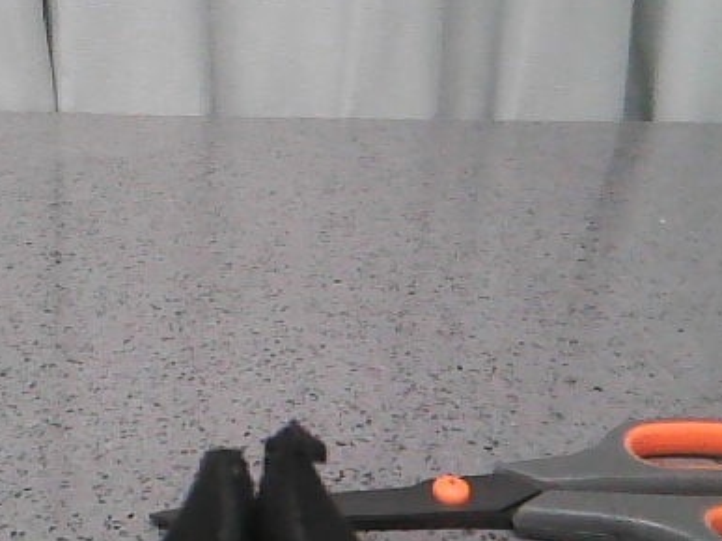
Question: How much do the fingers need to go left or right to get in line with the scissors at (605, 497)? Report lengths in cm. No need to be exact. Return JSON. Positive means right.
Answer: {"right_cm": 10}

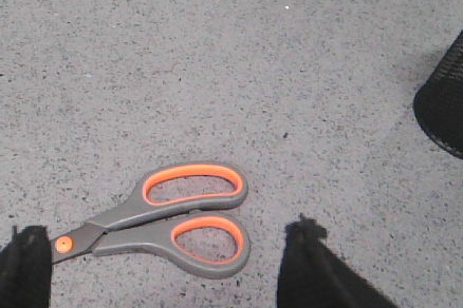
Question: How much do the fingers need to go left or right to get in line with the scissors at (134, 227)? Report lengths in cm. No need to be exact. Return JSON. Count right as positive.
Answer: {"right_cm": -2}

